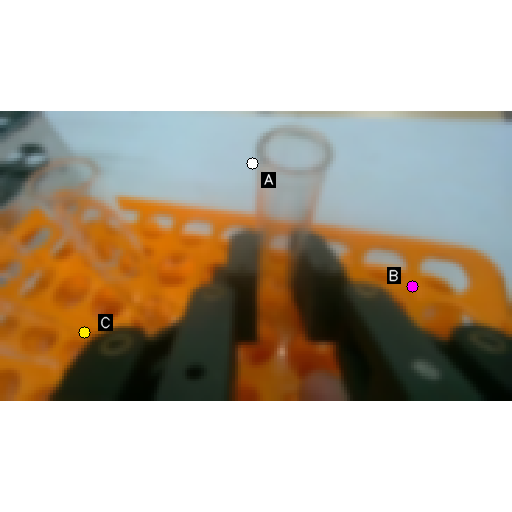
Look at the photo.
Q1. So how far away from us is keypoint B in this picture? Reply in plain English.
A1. Roughly 10.1 cm.

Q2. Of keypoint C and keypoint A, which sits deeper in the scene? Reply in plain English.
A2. It would be keypoint A.

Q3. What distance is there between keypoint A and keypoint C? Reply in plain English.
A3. Roughly 18.6 cm in a straight line.

